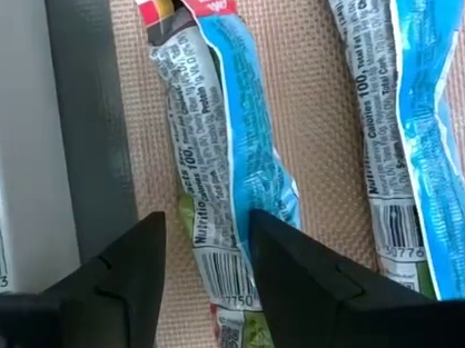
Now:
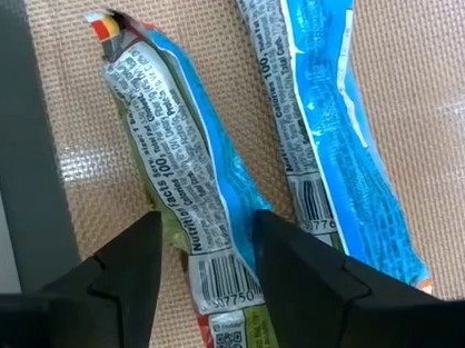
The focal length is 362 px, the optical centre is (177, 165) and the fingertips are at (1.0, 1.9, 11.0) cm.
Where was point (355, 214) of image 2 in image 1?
[447, 245]
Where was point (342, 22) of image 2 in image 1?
[448, 44]
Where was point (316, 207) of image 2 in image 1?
[403, 234]
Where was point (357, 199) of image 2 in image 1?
[451, 230]
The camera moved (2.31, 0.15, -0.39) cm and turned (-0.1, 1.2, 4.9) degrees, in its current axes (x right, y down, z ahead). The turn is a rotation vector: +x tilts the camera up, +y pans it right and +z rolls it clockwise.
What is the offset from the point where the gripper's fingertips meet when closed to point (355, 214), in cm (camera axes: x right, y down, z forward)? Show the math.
Match in image 1: (447, 245)
Lens distortion: small
Corrected for the turn = (447, 245) rotated by (0.1, -1.2, -4.9) degrees = (441, 220)
Disparity in x = 441 − 355 = 86 px
Pixels from centre = 441 − 177 = 264 px
Depth = (focal length × move right − pixels from centre × move ahead) ÷ disparity = (362 × 2.31 − 264 × (-0.39)) ÷ 86 = (836.22 − (-102.96)) ÷ 86 = 939.18 ÷ 86 = 10.9 cm
Right of the camera = (x − centre x) × depth ÷ focal length = (355 − 177) × 10.9 ÷ 362 = 5.4 cm
Down from the camera = (y − centre y) × depth ÷ focal length = (214 − 165) × 10.9 ÷ 362 = 1.5 cm
From the fingertips = (right, down, depth) − fingertips = (5.4, 1.5, 10.9) − (1.0, 1.9, 11.0) = (4.4, -0.4, -0.1) cm
Would the fingertips close on that exact spot? maybe
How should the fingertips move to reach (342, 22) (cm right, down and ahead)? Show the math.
Match in image 1: (448, 44)
Lens distortion: small
Corrected for the turn = (448, 44) rotated by (0.1, -1.2, -4.9) degrees = (425, 23)
Disparity in x = 425 − 342 = 83 px
Pixels from centre = 425 − 177 = 248 px
Depth = (focal length × move right − pixels from centre × move ahead) ÷ disparity = (362 × 2.31 − 248 × (-0.39)) ÷ 83 = (836.22 − (-96.72)) ÷ 83 = 932.94 ÷ 83 = 11.2 cm
Right of the camera = (x − centre x) × depth ÷ focal length = (342 − 177) × 11.2 ÷ 362 = 5.1 cm
Down from the camera = (y − centre y) × depth ÷ focal length = (22 − 165) × 11.2 ÷ 362 = -4.4 cm
From the fingertips = (right, down, depth) − fingertips = (5.1, -4.4, 11.2) − (1.0, 1.9, 11.0) = (4.1, -6.3, 0.2) cm
Would the fingertips close on that exact spot? no
